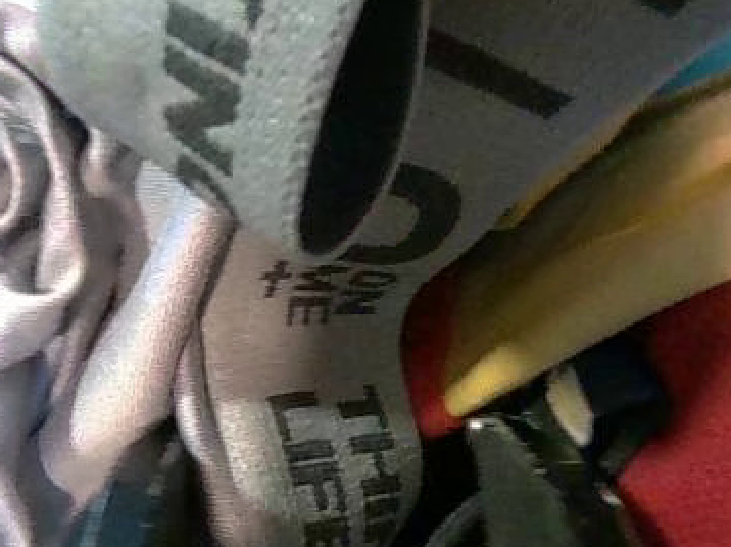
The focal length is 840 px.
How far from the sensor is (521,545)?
0.299 feet

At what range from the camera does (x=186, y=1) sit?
62 mm

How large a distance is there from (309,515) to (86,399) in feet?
0.10

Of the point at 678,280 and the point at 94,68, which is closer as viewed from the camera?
the point at 94,68

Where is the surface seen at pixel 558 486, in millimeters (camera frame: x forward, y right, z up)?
(89, 20, -23)

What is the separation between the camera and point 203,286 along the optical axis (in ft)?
0.30

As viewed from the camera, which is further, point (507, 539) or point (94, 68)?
point (507, 539)

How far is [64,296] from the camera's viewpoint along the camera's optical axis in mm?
96

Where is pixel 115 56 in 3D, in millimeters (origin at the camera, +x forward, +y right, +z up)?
(65, -20, 17)

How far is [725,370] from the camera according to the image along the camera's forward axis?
0.303ft

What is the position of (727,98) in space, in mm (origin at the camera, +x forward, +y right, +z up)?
(99, 40, 19)

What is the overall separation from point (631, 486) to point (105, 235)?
6.6cm

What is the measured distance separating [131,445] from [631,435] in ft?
0.19

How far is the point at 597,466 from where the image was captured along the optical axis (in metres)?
0.10

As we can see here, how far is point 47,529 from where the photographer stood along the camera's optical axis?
0.10 metres

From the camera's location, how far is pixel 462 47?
7.7 centimetres

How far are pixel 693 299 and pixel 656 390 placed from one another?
0.42 inches

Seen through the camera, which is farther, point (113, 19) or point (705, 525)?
point (705, 525)

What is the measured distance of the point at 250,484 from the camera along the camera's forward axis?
0.10 meters

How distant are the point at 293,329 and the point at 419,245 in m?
0.02

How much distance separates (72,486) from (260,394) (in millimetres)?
27
